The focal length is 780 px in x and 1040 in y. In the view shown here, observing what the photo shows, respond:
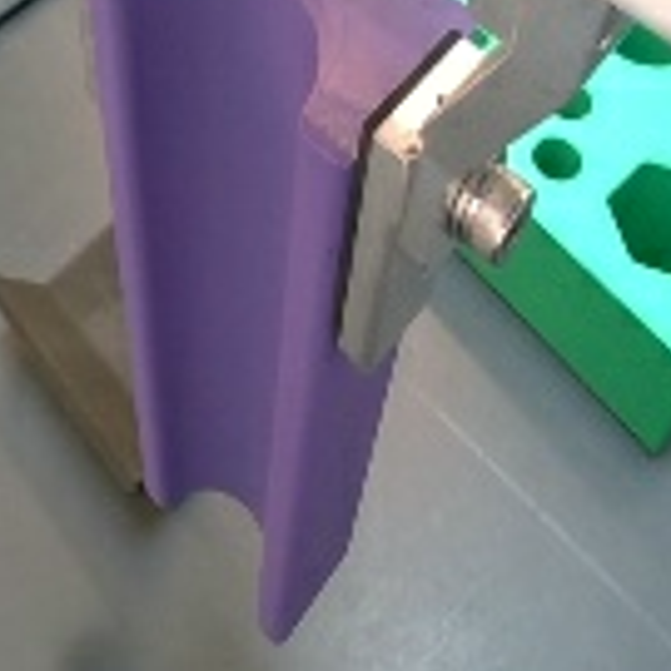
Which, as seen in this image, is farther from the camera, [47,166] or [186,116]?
[47,166]

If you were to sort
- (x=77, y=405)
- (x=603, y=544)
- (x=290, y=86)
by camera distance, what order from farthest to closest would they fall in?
(x=603, y=544) > (x=77, y=405) > (x=290, y=86)

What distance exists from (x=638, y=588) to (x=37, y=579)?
0.835ft

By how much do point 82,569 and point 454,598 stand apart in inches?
6.32

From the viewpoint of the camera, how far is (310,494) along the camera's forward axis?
178mm

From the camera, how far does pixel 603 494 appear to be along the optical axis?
36.0cm

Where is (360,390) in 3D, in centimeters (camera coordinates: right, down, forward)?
(0.5, 0.9, 16.9)

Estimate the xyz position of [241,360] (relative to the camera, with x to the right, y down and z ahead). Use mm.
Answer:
(-24, 5, 197)

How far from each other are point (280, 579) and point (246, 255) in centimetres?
6.7

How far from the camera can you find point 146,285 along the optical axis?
17.7 cm

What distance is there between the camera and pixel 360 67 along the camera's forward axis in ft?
0.383

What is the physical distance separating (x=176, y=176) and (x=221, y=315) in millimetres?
37

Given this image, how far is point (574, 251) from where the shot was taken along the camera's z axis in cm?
35.5

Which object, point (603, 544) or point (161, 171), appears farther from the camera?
point (603, 544)

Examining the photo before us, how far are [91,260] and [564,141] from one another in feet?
0.782

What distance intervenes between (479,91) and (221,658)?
258 mm

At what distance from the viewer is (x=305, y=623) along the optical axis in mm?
327

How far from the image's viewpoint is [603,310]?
0.354 m

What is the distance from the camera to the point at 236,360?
0.197m

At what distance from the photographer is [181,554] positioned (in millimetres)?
337

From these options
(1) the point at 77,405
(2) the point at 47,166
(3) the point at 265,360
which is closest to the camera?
(3) the point at 265,360

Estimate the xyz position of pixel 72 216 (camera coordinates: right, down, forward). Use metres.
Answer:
(-0.148, -0.051, 0.421)
